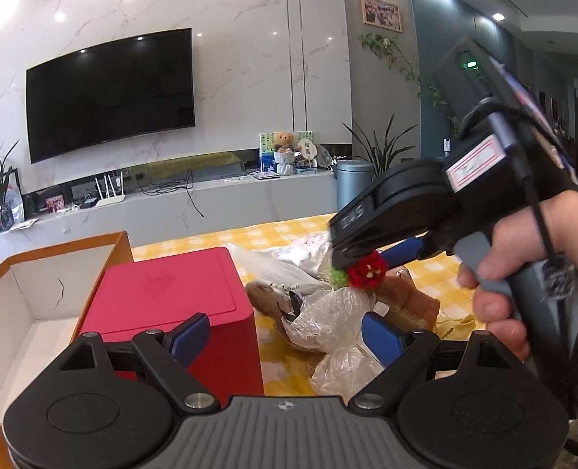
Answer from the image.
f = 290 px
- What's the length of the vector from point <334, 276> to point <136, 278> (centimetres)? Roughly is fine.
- 17 centimetres
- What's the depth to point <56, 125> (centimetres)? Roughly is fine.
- 131 centimetres
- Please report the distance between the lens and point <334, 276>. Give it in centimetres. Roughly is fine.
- 24 centimetres
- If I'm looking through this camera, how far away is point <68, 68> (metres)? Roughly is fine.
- 1.21 metres
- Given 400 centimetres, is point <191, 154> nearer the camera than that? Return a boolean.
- true
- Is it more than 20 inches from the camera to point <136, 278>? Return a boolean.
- false
